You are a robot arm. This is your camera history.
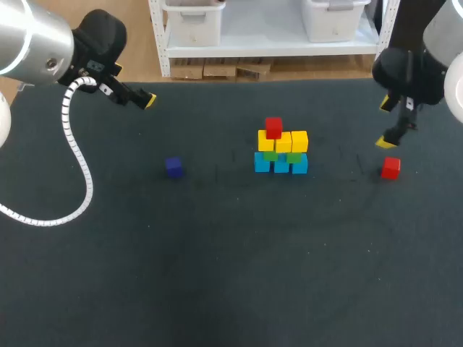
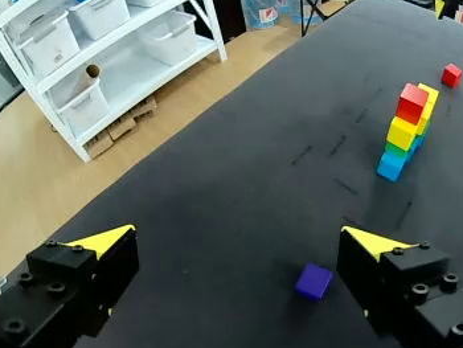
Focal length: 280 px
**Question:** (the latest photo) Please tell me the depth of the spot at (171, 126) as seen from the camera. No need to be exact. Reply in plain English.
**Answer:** The depth of the spot at (171, 126) is 1.5 m.

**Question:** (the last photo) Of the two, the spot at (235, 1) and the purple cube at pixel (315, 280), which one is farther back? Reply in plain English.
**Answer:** Of the spot at (235, 1) and the purple cube at pixel (315, 280), the more distant from the viewpoint is the spot at (235, 1).

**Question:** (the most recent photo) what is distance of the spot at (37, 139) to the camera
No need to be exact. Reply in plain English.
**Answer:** The distance from the camera to the spot at (37, 139) comes out to 1.7 m.

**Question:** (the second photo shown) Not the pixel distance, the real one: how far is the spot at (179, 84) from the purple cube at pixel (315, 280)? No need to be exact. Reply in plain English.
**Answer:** In the real scene, the spot at (179, 84) and the purple cube at pixel (315, 280) are separated by 1.7 m, point to point.

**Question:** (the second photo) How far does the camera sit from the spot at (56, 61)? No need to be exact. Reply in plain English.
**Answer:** The estimated depth of the spot at (56, 61) from the camera is 1.1 m.

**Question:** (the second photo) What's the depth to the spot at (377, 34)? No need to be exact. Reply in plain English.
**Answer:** The distance from the camera to the spot at (377, 34) comes out to 0.5 m.

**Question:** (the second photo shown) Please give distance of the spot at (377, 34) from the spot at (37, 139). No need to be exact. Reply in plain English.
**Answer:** The spot at (377, 34) and the spot at (37, 139) sit about 2.2 m from each other.

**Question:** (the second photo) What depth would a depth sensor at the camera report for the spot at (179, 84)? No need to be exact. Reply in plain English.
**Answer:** The distance between the lens and the spot at (179, 84) is 1.7 m.

